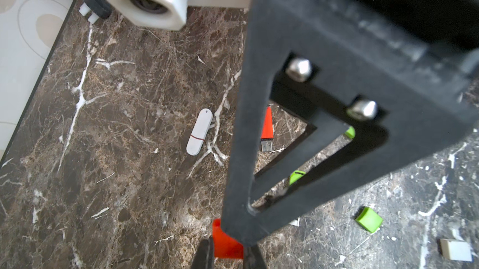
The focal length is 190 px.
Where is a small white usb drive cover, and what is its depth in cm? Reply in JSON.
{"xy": [203, 121], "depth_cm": 24.1}
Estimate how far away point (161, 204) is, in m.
0.235
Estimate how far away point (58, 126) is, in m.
0.283
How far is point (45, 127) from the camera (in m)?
0.286
